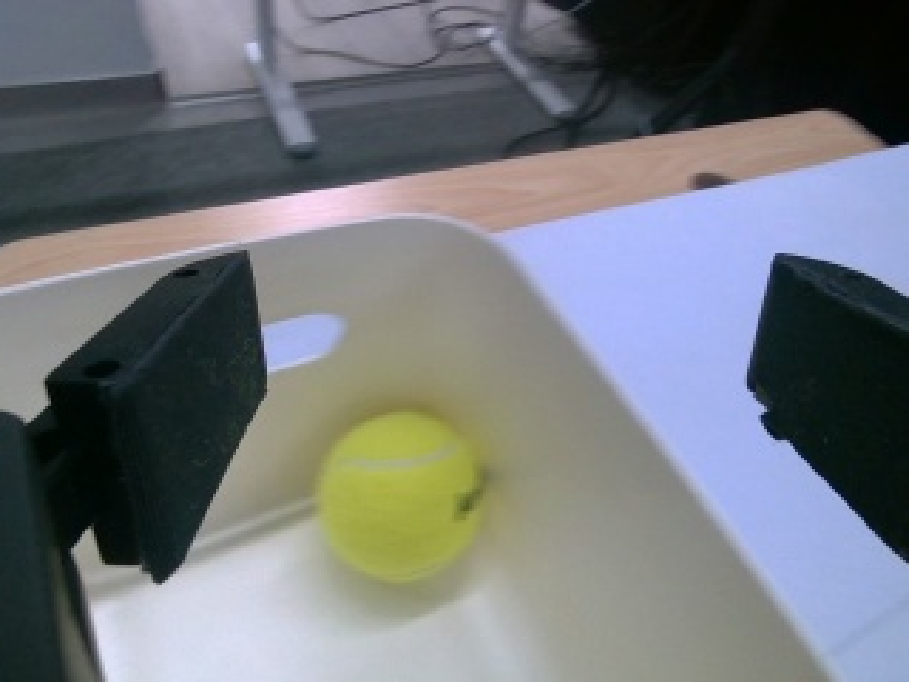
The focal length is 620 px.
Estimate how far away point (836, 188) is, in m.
0.544
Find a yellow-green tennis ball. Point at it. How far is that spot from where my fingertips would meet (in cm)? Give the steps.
Where the fingertips would meet: at (495, 314), depth ≈ 10.8 cm
Yellow-green tennis ball: at (399, 481), depth ≈ 22.7 cm
Ahead = object depth − fingertip depth = 22.7 − 10.8 = 11.9 cm
Right of the fingertips ≈ -3.0 cm
Down from the fingertips ≈ 5.6 cm
Distance = √(ahead² + right² + down²) = √(11.9² + (-3.0)² + 5.6²) = 13.5 cm
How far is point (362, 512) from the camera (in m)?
0.226
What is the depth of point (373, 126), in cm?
168.3
